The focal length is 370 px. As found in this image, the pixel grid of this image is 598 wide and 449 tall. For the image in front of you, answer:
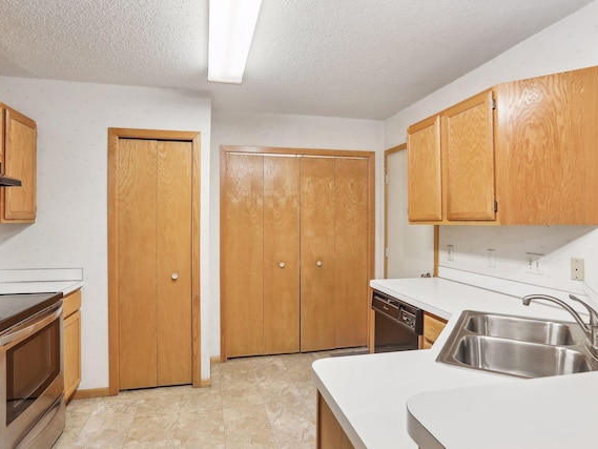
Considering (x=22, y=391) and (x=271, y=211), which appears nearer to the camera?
(x=22, y=391)

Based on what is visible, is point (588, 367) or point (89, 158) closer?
point (588, 367)

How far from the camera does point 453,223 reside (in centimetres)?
229

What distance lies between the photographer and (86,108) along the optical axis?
2.82m

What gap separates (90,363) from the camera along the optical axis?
2.82m

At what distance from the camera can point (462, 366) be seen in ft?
3.77

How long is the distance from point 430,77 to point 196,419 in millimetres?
2975

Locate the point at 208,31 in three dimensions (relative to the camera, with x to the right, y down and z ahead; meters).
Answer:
(-0.51, -1.09, 2.05)

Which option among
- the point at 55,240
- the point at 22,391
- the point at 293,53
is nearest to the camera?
the point at 22,391

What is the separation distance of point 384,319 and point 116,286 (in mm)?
2051

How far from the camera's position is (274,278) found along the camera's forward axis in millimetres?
3662

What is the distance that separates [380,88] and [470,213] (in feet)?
4.57

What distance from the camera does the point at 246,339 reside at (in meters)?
3.61

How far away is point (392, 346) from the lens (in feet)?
7.74

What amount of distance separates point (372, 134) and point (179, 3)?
2.50 m

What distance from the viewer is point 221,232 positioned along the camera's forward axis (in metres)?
3.51

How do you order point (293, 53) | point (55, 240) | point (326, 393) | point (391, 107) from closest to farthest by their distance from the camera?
point (326, 393), point (293, 53), point (55, 240), point (391, 107)

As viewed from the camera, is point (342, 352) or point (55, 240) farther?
point (342, 352)

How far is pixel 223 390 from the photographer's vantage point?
9.62ft

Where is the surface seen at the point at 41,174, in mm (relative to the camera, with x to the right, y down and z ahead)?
(-1942, -380, 2753)

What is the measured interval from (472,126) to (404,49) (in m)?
0.67

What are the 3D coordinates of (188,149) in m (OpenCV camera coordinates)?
(-0.90, -0.61, 2.98)

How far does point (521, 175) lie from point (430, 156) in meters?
0.70
